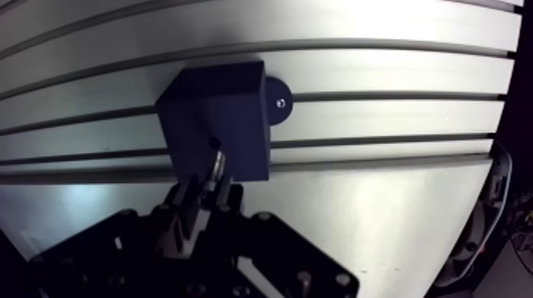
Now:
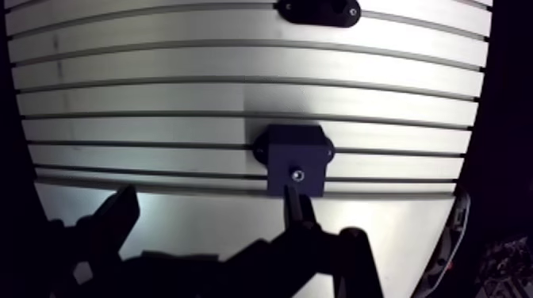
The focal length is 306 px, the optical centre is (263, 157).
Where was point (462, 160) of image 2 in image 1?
[501, 105]
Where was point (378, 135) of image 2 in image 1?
[366, 68]
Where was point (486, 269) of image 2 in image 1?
[513, 221]
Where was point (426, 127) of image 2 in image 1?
[444, 54]
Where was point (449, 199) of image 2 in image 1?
[483, 163]
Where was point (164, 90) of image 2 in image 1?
[47, 51]
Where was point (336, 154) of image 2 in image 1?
[296, 105]
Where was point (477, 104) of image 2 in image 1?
[520, 17]
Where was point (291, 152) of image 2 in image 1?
[197, 111]
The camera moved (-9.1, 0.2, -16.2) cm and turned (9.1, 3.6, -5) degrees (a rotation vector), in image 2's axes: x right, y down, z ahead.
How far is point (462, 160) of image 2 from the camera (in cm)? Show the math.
Same point in image 1: (501, 105)
Lens distortion: too large to triangulate
Depth ≈ 44.2 cm
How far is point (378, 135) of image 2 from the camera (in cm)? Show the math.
Same point in image 1: (366, 68)
Lens distortion: too large to triangulate
Depth ≈ 42.8 cm
